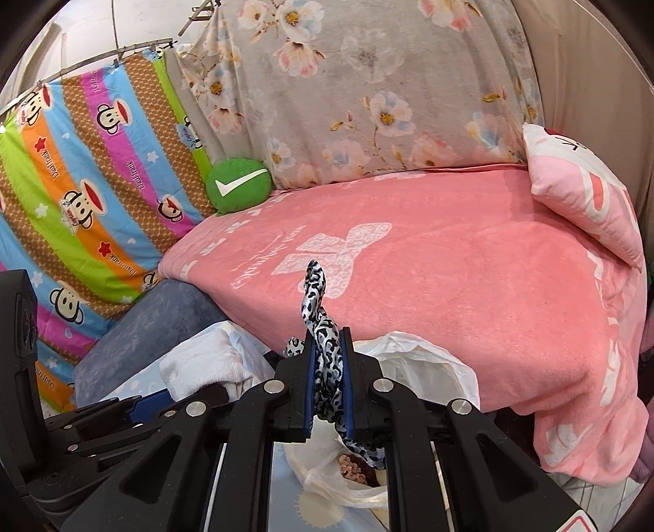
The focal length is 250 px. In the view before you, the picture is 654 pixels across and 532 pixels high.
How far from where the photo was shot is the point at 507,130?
0.550 metres

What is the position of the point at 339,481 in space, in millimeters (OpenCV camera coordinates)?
(14, 263, 245)

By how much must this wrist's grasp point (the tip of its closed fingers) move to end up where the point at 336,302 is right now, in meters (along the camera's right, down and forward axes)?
(0.012, 0.011, 0.310)

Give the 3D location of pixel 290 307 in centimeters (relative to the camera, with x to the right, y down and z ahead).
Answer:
(-7.4, 6.3, 48.2)

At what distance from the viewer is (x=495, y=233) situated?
0.427m

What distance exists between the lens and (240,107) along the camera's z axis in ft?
3.147

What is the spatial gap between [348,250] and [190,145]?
1.084 meters

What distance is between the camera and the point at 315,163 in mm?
1052

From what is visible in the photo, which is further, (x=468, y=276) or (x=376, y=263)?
(x=376, y=263)

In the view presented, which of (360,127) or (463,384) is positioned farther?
(360,127)

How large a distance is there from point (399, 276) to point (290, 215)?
1.820 ft

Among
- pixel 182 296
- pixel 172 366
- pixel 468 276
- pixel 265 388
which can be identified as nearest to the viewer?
pixel 265 388

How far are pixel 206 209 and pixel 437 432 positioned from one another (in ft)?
4.550

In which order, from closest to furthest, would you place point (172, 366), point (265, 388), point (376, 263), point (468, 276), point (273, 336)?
1. point (265, 388)
2. point (172, 366)
3. point (468, 276)
4. point (376, 263)
5. point (273, 336)

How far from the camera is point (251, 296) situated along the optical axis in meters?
0.559

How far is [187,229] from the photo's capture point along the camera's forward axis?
3.683 ft

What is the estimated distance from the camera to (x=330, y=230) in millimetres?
679

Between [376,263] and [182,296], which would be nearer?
[376,263]

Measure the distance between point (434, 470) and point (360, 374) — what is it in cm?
4.8

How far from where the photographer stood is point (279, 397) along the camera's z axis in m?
0.073

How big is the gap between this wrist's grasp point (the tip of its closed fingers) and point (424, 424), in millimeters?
75

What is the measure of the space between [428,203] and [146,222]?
1133 millimetres

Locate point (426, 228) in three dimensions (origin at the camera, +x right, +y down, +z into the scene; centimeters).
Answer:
(21.9, -10.5, 53.5)

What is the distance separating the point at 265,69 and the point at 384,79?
505 millimetres

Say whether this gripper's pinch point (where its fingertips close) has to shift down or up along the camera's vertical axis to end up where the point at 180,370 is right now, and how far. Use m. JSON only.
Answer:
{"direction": "down", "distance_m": 0.026}

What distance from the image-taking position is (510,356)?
25.4 centimetres

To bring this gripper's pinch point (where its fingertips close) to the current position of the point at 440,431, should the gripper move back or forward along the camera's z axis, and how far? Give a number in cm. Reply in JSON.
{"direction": "back", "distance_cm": 6.7}
